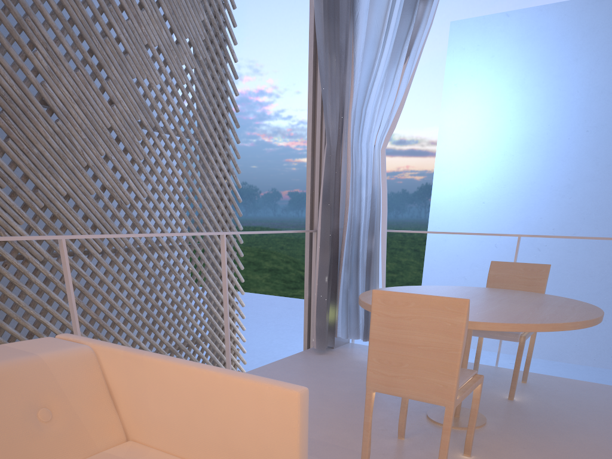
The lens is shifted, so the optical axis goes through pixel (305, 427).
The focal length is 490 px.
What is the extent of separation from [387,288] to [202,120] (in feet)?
10.3

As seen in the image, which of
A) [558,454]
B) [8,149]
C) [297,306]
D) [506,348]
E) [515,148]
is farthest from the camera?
[297,306]

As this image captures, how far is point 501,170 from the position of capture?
22.9ft

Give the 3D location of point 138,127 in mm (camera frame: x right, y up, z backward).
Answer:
(-1075, 1927, -3163)

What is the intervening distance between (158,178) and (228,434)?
133 inches

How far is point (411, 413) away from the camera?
58.3 inches

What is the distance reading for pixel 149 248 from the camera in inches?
141

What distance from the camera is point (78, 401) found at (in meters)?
0.73

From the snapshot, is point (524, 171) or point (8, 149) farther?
point (524, 171)

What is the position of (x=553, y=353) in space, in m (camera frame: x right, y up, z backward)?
(3.72, 1.11, -7.39)

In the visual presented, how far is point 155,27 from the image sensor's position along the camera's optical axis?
3.14 meters

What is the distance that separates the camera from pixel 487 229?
7.33m

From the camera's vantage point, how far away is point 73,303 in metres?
1.21

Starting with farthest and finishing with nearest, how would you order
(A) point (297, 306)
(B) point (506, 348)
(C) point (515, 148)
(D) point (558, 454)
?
(A) point (297, 306), (B) point (506, 348), (C) point (515, 148), (D) point (558, 454)

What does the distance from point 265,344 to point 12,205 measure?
5529 mm

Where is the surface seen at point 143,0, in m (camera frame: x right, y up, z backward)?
(-0.99, 2.61, -3.02)

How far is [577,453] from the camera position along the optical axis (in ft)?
4.09

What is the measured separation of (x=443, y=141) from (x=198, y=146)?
5035mm

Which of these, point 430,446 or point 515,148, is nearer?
point 430,446

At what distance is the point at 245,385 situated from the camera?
624 millimetres

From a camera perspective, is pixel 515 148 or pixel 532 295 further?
pixel 515 148

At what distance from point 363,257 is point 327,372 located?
1.70 ft

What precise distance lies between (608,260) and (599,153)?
1.35 meters
